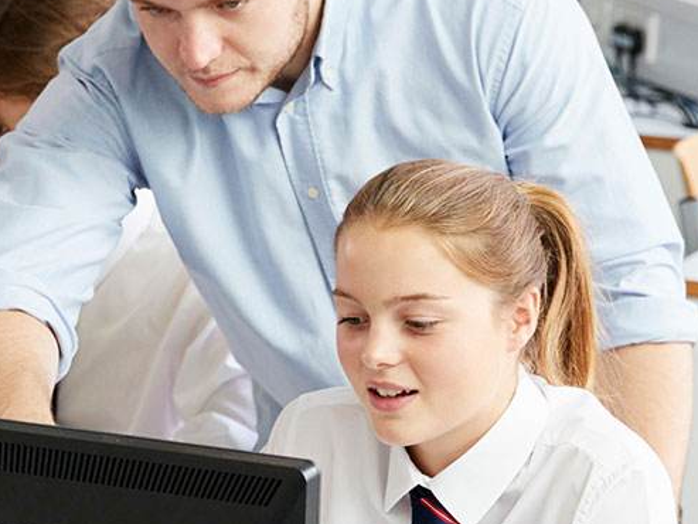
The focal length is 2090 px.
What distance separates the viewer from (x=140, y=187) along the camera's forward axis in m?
1.95

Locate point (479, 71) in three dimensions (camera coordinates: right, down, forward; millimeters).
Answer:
(107, -159, 1777)

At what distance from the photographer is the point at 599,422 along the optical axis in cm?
156

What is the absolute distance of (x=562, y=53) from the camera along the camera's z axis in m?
1.77

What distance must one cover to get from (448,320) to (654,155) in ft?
9.28

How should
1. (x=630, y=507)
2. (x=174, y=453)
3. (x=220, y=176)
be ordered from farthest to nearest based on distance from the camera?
1. (x=220, y=176)
2. (x=630, y=507)
3. (x=174, y=453)

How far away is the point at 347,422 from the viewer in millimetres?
1588

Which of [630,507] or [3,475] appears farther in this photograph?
[630,507]

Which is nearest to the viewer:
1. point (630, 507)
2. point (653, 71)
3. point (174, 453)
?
point (174, 453)

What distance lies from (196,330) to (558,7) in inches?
25.4

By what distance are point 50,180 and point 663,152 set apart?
2582mm

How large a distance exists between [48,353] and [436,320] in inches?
15.0

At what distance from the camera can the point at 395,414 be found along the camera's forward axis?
1.49 m

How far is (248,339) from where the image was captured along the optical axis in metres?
1.92

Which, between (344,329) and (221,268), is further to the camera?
(221,268)

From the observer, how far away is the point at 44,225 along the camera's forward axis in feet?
5.91

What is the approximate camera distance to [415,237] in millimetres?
1516

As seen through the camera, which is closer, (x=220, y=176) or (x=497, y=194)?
(x=497, y=194)

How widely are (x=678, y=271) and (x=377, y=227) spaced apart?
13.9 inches

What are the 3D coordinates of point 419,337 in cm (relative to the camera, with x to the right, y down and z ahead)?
(5, 5, 152)

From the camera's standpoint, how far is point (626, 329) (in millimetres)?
1722

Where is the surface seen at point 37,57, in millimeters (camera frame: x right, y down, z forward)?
(-342, -225, 2283)

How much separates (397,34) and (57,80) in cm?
32
